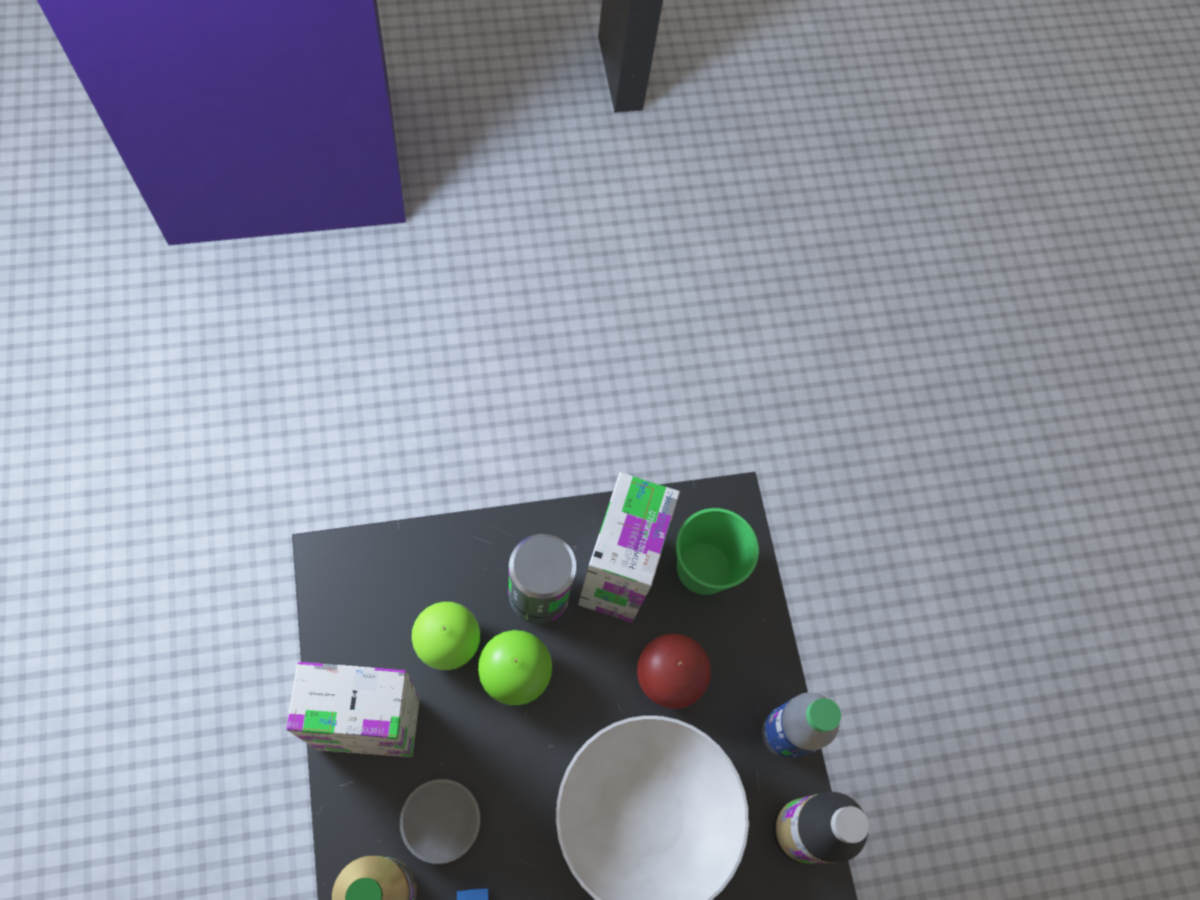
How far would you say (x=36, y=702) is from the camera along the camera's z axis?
174.3cm

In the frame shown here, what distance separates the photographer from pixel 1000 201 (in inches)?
90.08

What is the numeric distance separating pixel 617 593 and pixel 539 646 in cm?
9.8

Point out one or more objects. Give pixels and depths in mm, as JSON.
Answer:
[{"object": "bowl", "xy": [652, 813], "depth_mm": 1072}]

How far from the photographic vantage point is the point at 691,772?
108.3 cm

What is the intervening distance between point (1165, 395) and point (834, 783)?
106.7 centimetres

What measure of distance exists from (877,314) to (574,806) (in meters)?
1.403

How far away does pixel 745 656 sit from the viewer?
3.754 feet

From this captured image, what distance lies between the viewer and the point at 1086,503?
6.688 feet

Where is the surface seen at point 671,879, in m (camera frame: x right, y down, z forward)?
(0.071, 0.425, 1.044)

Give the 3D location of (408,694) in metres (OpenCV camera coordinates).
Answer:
(-0.179, 0.228, 0.985)

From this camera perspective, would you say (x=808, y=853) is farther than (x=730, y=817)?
No

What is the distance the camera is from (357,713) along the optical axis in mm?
927

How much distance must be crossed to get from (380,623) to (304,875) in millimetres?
780

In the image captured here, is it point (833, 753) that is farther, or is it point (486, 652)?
point (833, 753)

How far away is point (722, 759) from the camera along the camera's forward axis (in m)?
1.059

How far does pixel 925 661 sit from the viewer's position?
1896 millimetres
